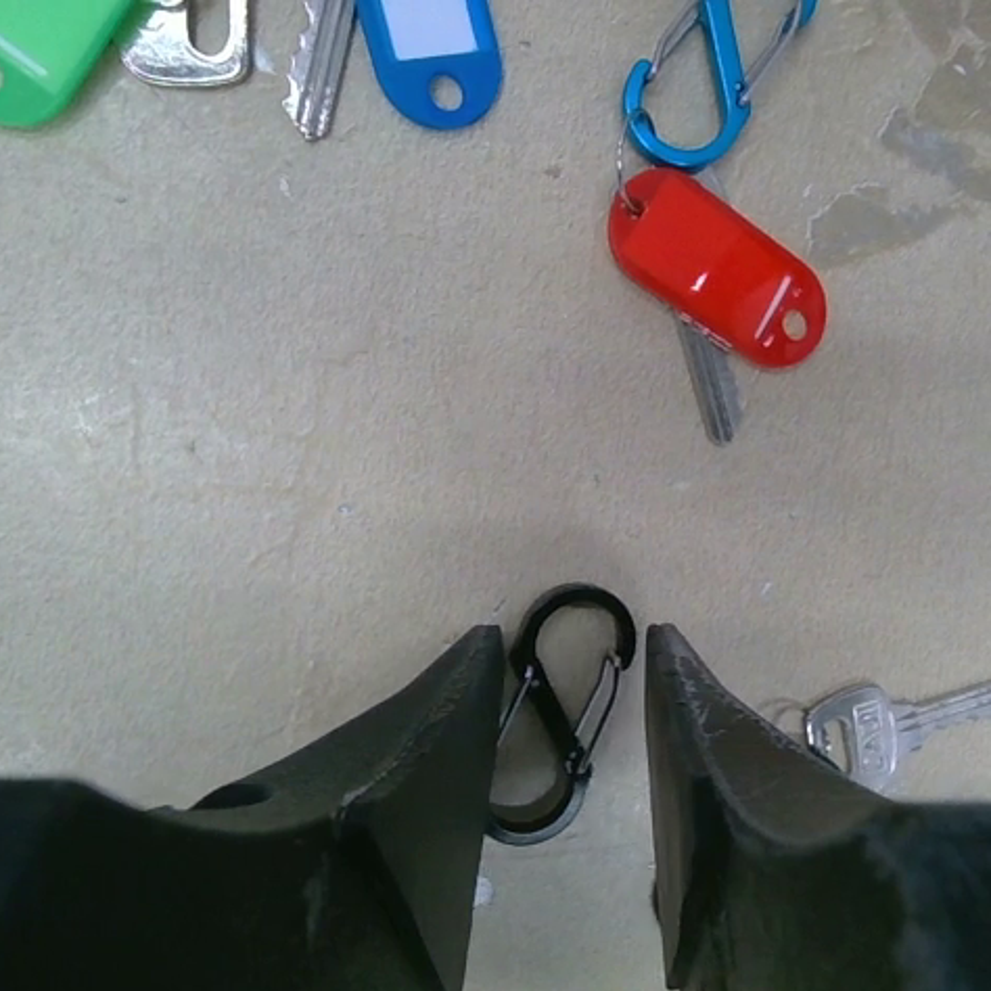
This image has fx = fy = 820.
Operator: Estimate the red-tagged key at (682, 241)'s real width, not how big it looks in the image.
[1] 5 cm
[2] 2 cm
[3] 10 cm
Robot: 2
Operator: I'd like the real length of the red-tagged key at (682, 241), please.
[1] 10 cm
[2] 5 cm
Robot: 2
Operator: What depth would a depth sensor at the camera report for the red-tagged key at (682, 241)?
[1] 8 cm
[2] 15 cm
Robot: 2
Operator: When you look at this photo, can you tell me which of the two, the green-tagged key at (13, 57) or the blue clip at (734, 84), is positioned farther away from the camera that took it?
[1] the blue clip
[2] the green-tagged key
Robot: 1
